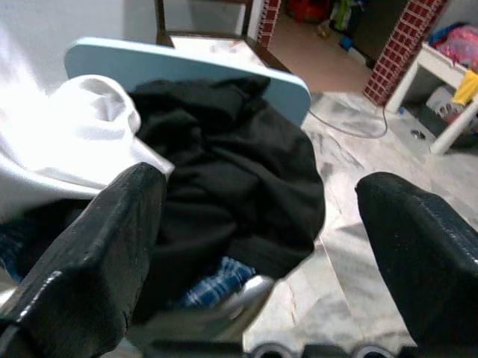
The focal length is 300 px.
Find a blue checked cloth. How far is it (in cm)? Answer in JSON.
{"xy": [233, 274], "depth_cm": 24.7}
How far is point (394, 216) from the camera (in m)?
0.079
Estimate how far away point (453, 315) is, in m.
0.062
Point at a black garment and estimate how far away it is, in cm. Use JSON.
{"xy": [244, 199], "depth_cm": 27.2}
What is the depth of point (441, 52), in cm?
145.8
